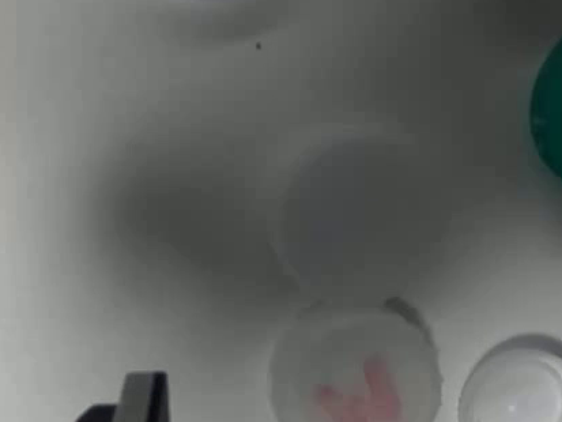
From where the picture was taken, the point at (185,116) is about 20.1 centimeters away.
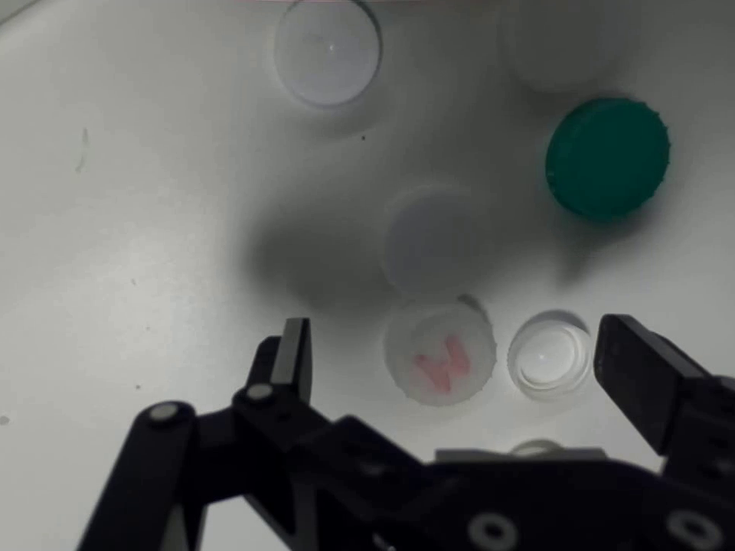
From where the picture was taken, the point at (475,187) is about 17.9 centimeters away.
